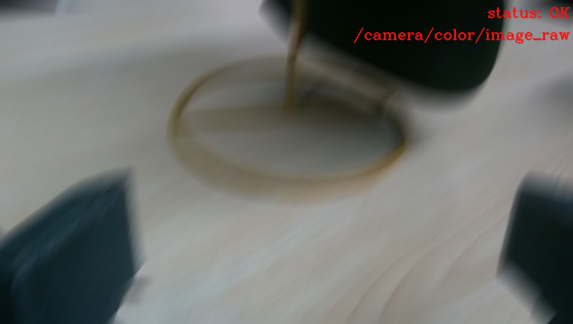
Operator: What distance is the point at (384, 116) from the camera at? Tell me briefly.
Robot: 11.1 inches or so.
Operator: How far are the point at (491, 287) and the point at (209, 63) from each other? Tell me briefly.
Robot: Estimated: 10.6 inches.
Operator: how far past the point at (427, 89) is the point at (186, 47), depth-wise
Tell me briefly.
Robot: Roughly 5.4 inches farther from the camera.
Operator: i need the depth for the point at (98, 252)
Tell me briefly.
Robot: 2.9 inches or so.
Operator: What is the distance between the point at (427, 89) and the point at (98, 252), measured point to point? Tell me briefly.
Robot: Around 8.0 inches, point to point.
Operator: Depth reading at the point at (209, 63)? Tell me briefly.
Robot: I'd say 13.4 inches.
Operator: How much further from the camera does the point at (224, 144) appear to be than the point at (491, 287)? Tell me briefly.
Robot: by 2.9 inches
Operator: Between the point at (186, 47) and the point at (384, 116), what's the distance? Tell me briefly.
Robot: Around 7.7 inches.
